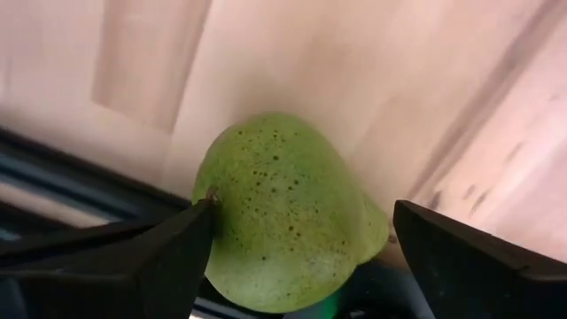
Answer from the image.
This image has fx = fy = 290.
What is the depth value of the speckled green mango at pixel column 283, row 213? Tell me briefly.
Looks like 9.7 centimeters.
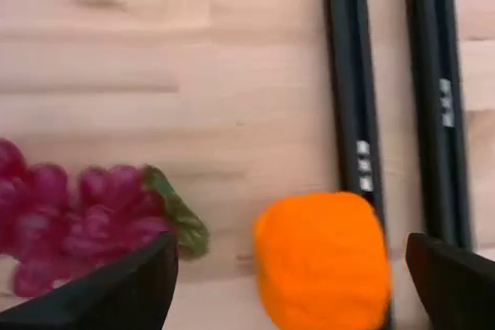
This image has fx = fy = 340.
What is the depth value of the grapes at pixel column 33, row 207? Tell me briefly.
Looks like 15.7 centimeters.
